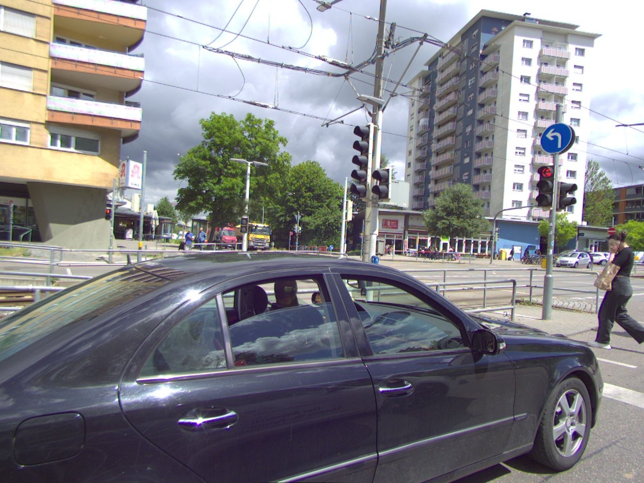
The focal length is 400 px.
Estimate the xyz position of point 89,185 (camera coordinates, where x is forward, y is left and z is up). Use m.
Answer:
(23.32, 14.02, 3.25)

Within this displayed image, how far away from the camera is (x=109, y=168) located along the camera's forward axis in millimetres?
22660

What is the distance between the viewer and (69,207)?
22798 mm

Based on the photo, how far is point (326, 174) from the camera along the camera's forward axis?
2592 inches

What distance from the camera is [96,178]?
22.4 m

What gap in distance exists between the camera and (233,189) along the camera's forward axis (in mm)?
27893

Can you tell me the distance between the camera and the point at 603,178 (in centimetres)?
8229

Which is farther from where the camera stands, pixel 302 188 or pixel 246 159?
pixel 302 188

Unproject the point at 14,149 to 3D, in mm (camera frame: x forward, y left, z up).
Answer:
(20410, 16378, 4713)

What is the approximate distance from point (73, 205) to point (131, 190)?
489 inches

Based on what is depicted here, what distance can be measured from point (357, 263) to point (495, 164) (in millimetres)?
71798

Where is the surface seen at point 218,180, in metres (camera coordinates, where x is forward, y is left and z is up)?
(29.95, 7.91, 4.48)

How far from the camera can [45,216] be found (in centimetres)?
2218

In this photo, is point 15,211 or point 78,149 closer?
point 78,149

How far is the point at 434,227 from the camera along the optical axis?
50324mm

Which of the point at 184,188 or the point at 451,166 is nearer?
the point at 184,188

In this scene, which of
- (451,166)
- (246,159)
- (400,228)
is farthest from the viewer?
(451,166)

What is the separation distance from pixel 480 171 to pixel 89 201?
202 ft

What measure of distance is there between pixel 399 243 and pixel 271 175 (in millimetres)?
33753

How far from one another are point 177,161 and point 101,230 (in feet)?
26.4

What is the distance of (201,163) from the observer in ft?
92.7

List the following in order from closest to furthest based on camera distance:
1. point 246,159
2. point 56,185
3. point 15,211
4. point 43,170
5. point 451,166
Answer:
point 43,170 < point 56,185 < point 15,211 < point 246,159 < point 451,166

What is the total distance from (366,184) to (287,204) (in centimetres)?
5756
